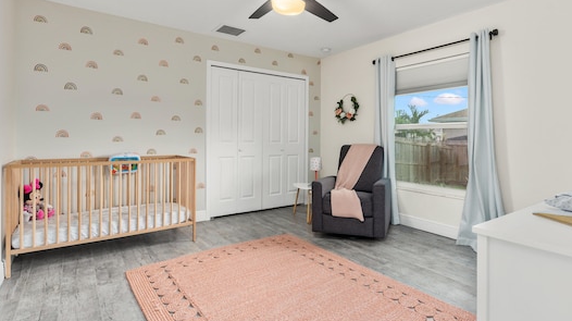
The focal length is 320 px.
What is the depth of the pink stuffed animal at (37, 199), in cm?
285.0
